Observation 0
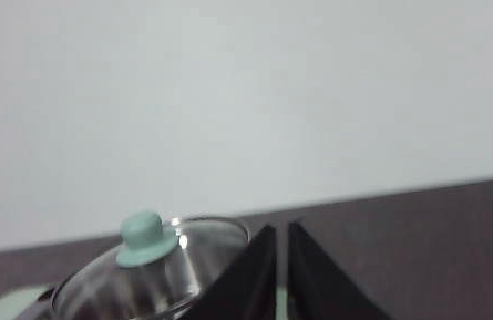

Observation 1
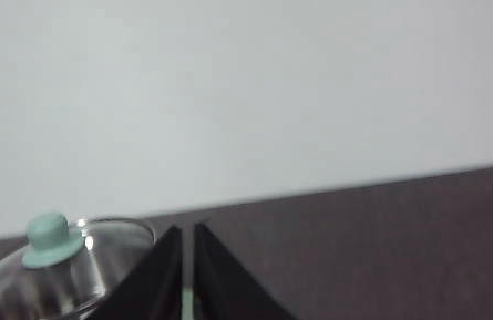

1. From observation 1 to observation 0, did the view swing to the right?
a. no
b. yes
a. no
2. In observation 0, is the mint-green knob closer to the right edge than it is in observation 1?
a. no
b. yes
b. yes
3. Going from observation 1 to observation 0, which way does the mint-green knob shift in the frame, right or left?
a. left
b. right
b. right
